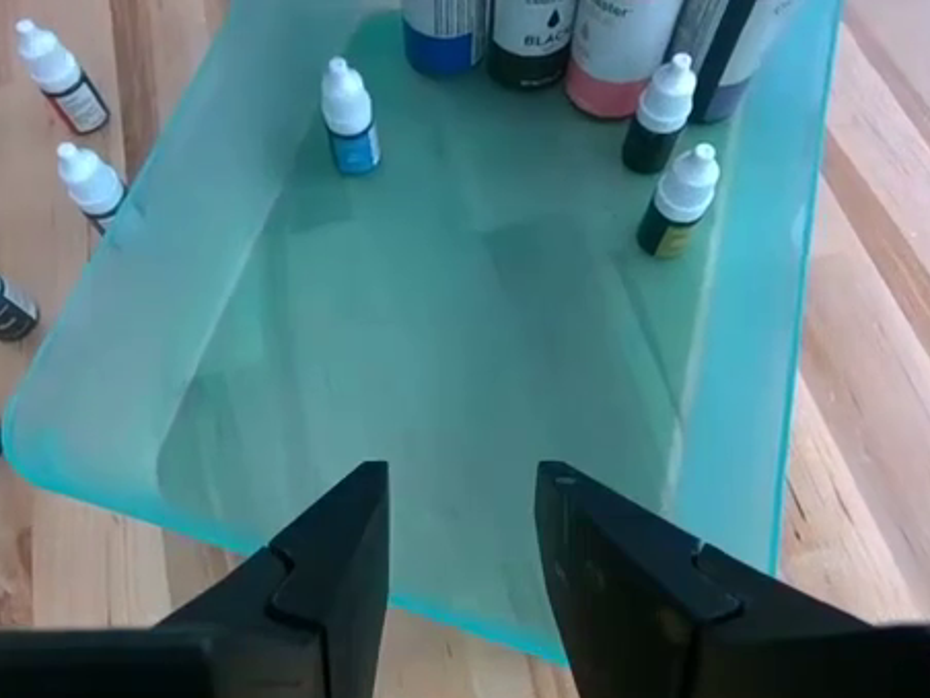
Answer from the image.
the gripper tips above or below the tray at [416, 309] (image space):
Below.
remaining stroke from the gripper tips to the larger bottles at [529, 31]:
0.183 metres.
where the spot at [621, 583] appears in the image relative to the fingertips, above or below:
Below.
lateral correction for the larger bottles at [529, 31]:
Right.
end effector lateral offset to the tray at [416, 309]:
Left 0.007 metres.
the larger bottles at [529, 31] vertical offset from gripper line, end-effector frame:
Up 0.088 metres.
